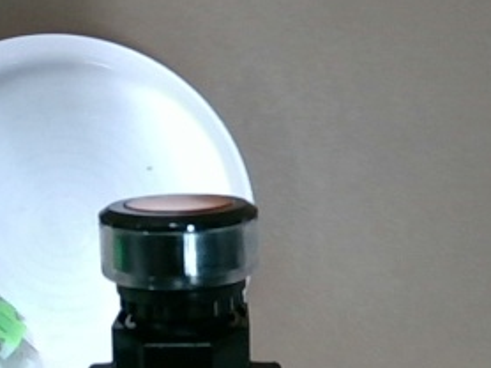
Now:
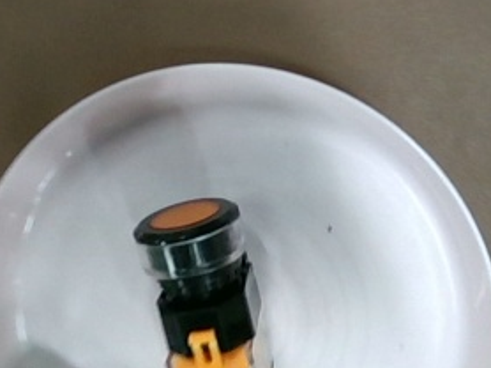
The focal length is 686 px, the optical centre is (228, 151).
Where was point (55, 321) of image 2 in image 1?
out of view
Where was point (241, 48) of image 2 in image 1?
[105, 29]
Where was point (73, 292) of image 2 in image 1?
out of view
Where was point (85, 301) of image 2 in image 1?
out of view
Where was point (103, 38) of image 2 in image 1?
[1, 1]
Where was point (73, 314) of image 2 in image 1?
out of view
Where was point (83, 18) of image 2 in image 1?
out of view
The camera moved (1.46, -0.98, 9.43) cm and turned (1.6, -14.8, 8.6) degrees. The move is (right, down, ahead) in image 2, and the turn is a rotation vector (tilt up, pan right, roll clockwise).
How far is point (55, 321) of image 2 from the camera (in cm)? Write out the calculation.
In image 1: out of view, so can't triangulate
Depth by eye: about 25.5 cm
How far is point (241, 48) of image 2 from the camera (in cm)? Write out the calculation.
In image 1: (105, 29)
Lens distortion: small
Corrected for the turn = (105, 29) rotated by (-1.6, 14.8, -8.6) degrees = (268, 57)
Disparity in x = 268 - 241 = 27 px
Pixels from centre = 268 - 228 = 40 px
Depth = (focal length * move right - pixels from centre * move ahead) / disparity = (686 * 1.46 - 40 * 9.43) / 27 = (1001.56 - 377.2) / 27 = 624.36 / 27 = 23.1 cm
